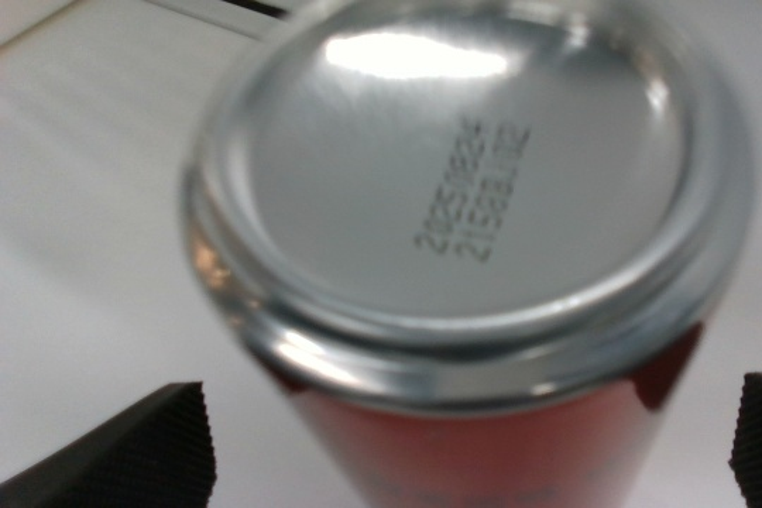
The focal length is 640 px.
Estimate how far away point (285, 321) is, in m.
0.216
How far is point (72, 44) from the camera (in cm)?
32.7
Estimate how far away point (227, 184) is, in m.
0.254
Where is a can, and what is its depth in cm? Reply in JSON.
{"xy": [469, 175], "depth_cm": 26.0}
